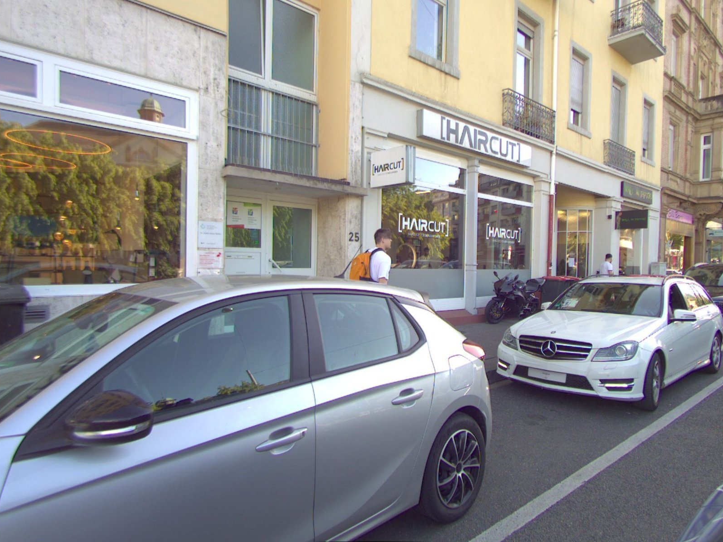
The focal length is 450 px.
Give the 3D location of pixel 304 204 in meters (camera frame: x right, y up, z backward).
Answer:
(-1.03, 1.16, -8.17)

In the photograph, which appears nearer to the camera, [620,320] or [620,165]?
[620,320]

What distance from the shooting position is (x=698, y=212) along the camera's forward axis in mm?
20822

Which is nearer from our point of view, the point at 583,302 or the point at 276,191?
the point at 583,302

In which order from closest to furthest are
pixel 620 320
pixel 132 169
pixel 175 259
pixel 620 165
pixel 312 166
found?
1. pixel 620 320
2. pixel 175 259
3. pixel 312 166
4. pixel 132 169
5. pixel 620 165

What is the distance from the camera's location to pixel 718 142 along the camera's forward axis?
2023 cm

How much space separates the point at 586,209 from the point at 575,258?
2.75 metres

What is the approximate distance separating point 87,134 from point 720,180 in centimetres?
2466

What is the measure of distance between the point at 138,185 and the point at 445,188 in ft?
20.2

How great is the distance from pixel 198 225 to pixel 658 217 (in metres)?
18.3

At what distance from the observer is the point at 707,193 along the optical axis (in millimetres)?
20559

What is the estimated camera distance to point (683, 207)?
1956cm

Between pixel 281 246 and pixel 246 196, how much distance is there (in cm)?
211

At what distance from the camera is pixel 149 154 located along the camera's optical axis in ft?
26.5

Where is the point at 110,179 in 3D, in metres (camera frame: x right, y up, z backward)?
(-5.88, 2.07, -10.59)

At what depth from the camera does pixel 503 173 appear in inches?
433

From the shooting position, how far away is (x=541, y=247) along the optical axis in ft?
39.3

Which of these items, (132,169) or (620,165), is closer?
(132,169)

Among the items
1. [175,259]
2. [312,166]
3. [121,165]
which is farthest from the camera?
[121,165]

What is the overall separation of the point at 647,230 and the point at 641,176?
2374 millimetres

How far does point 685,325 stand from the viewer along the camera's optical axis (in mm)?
5500

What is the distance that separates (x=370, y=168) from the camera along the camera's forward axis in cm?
803

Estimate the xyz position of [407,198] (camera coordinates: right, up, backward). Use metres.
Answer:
(1.64, 2.48, -15.91)
